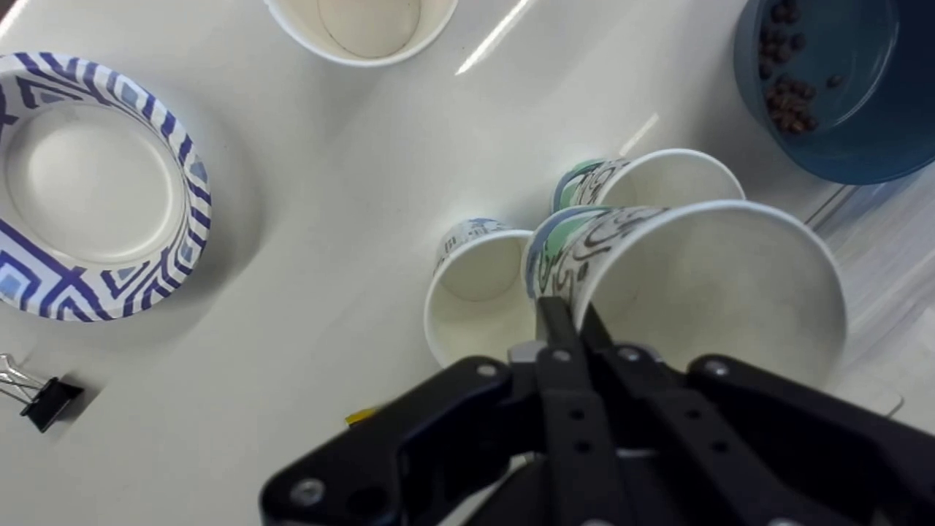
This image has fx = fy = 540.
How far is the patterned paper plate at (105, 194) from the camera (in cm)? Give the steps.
True size ≈ 14.5 cm
Opposite edges: (105, 67), (105, 319)
Apparent size = 319 - 67 = 252 px
Depth = focal length · true size / apparent size = 540 · 14.5 / 252 = 31.1 cm
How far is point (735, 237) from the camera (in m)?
0.17
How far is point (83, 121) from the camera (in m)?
0.32
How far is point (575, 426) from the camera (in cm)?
9.5
